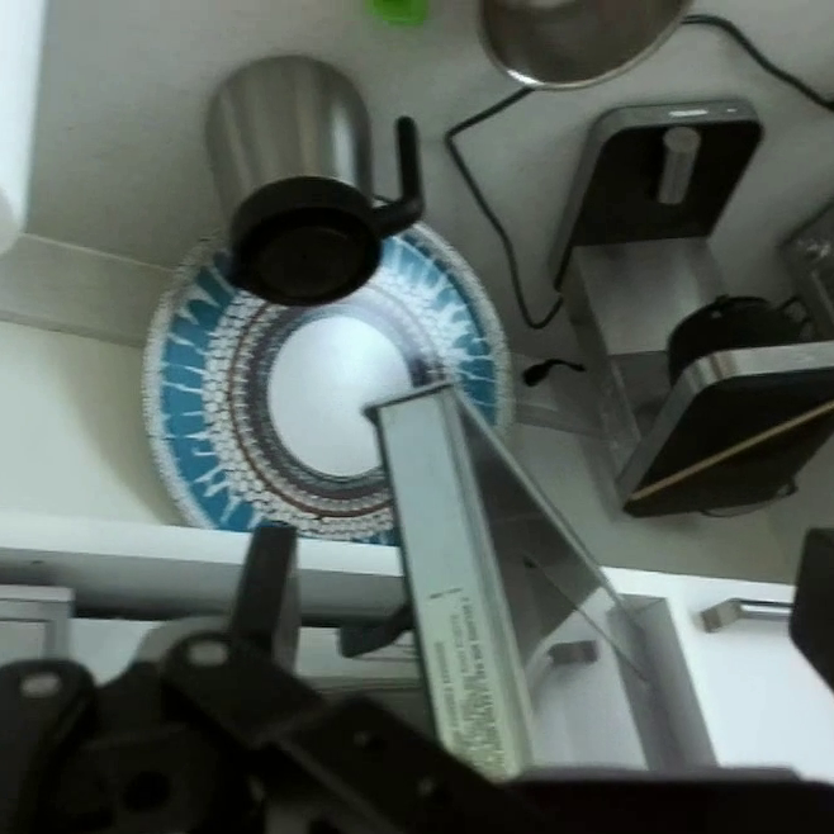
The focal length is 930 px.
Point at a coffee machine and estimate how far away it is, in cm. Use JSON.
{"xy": [720, 394], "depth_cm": 77.5}
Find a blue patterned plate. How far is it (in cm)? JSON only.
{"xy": [264, 372], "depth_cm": 92.7}
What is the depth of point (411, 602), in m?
0.311
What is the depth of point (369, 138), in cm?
83.5
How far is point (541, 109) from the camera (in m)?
0.897
